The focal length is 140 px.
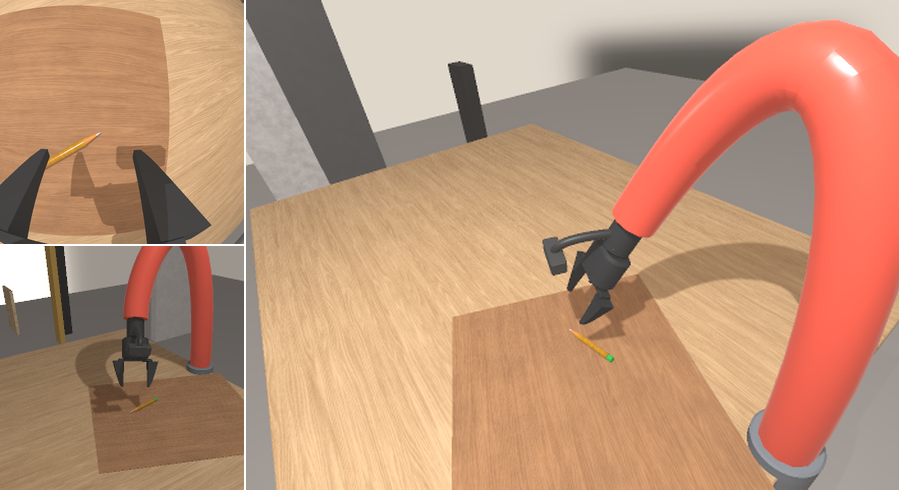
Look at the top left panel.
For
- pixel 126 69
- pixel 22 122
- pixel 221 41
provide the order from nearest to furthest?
pixel 22 122 < pixel 126 69 < pixel 221 41

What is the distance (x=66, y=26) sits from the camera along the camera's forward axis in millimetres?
167

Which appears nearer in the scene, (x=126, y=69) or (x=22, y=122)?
(x=22, y=122)

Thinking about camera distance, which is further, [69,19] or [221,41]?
[221,41]

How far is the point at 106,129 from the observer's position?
184 millimetres

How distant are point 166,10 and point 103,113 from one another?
0.254m

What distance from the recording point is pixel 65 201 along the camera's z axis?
0.551ft

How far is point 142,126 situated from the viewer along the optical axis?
7.79 inches

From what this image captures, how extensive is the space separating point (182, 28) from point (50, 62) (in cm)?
25.8

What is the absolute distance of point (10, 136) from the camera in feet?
0.485

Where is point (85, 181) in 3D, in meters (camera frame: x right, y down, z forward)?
(-0.049, 0.082, 0.176)

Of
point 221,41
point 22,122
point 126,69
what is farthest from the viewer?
point 221,41

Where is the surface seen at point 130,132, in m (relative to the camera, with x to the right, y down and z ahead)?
(0.012, 0.015, 0.193)

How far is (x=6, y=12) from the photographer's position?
0.134 meters

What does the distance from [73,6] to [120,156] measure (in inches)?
9.99

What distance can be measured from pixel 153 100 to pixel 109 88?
0.067 metres

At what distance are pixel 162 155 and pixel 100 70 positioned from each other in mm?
154

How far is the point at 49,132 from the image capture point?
164mm

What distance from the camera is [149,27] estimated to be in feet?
0.669

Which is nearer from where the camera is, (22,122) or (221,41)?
(22,122)

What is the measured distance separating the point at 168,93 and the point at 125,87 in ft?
0.229

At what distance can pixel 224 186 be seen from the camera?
0.264m

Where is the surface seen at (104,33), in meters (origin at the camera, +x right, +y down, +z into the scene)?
(-0.023, -0.134, 0.183)
